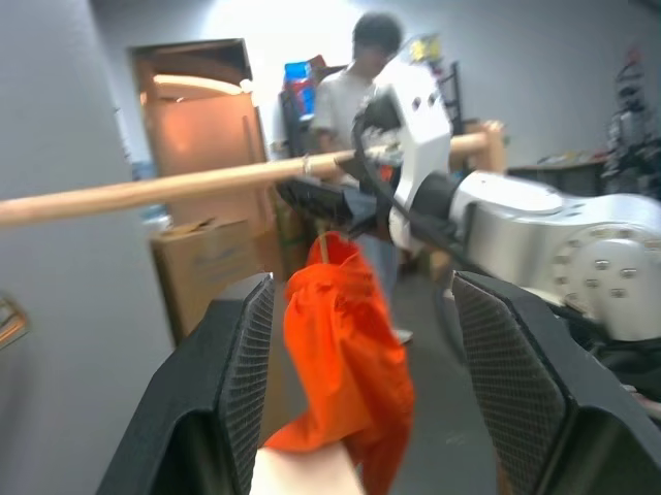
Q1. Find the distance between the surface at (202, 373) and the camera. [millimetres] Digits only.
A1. 66

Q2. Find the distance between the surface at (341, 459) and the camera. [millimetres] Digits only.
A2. 394

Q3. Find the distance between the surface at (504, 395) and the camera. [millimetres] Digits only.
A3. 77

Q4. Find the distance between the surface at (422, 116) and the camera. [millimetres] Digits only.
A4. 259

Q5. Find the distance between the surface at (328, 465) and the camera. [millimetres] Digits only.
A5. 392

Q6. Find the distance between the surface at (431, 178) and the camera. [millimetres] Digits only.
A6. 269

